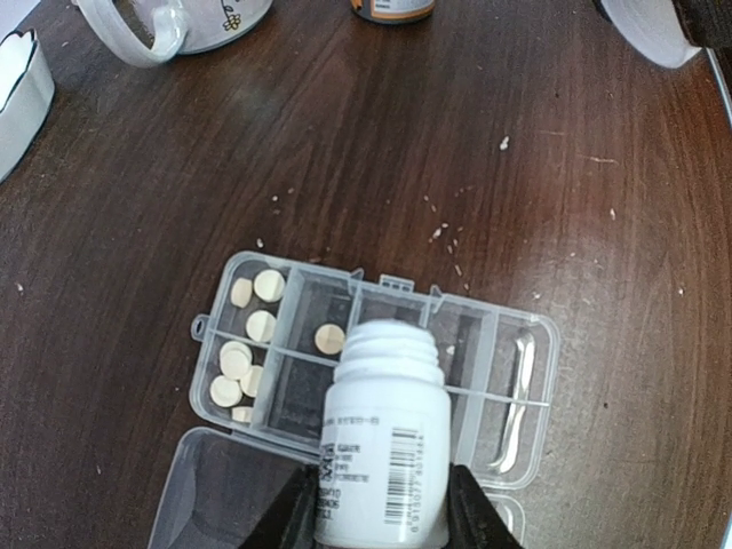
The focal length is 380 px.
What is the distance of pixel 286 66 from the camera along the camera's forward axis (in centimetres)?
18.8

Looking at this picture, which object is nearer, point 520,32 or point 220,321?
point 220,321

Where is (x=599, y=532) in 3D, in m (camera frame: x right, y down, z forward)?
(0.098, 0.108, 0.125)

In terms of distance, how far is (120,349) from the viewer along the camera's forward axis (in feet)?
0.48

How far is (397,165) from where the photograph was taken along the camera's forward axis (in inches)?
6.67

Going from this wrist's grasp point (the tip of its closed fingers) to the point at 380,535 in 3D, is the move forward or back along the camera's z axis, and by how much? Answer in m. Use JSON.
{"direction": "back", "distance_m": 0.025}

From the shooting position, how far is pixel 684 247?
6.34 inches

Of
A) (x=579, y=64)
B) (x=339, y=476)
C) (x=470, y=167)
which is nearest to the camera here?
(x=339, y=476)

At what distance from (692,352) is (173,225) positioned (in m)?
0.26

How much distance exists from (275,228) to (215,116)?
79 mm

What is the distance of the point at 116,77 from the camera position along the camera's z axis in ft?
0.63

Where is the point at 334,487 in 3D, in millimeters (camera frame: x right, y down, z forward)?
(-9, 44, 75)

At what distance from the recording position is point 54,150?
0.579ft

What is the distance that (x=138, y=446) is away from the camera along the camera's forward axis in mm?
135

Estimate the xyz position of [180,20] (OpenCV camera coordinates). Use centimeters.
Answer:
(-10.8, -14.6, 15.8)

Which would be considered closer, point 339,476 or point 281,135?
point 339,476

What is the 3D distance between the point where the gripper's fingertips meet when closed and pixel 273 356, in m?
0.07

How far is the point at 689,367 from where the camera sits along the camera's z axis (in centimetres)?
14.4

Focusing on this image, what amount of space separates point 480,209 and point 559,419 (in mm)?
96

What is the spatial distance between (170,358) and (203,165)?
0.09 metres

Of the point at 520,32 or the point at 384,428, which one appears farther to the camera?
the point at 520,32

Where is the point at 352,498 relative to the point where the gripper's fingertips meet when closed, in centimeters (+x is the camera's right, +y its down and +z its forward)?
(-0.6, -0.9, -2.1)

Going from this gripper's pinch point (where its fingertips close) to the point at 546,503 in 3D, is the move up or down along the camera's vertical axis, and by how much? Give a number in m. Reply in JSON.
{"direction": "down", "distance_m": 0.036}

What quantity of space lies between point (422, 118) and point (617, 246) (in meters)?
0.11

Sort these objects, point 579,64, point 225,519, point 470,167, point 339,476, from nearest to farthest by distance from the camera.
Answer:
point 339,476 < point 225,519 < point 470,167 < point 579,64

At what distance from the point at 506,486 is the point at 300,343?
0.10 meters

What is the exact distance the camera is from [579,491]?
0.430 ft
